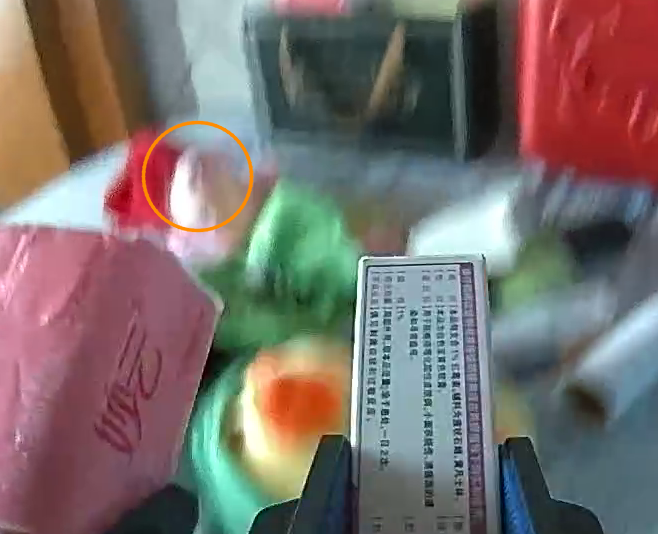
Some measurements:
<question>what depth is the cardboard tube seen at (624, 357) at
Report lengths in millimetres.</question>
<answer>345</answer>
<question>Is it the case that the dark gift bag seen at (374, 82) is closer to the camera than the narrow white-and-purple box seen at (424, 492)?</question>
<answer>Nope</answer>
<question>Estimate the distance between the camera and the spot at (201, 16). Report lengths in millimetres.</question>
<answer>879</answer>
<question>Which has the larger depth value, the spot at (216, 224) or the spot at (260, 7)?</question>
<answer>spot at (260, 7)</answer>
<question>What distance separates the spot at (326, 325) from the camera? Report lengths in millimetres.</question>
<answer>403</answer>
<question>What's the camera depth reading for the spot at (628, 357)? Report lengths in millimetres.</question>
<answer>345</answer>
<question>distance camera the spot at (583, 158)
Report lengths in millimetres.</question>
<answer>561</answer>
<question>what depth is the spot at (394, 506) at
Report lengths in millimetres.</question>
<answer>98</answer>
